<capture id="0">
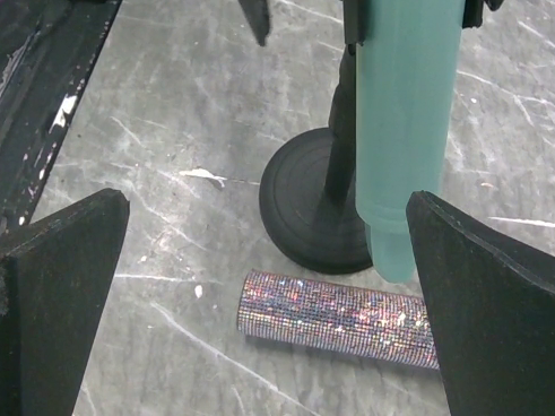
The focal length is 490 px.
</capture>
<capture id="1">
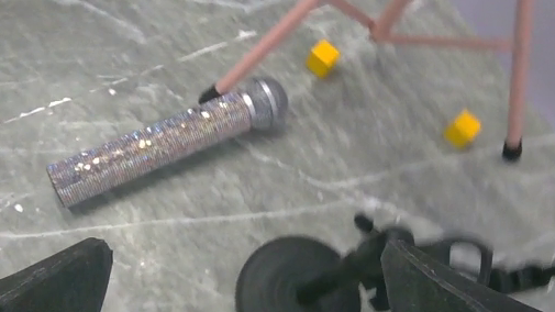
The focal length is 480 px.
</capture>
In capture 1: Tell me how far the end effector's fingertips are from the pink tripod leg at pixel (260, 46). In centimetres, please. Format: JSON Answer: {"value_cm": 32.3}
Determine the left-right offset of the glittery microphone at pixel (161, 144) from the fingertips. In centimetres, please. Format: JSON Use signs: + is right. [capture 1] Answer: {"right_cm": -8.4}
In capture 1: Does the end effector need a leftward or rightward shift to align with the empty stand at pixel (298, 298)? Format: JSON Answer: {"value": "right"}
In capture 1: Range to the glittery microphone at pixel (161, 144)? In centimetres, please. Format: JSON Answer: {"value_cm": 42.3}
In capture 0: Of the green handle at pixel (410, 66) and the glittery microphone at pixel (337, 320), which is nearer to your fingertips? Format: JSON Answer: {"value": "green handle"}
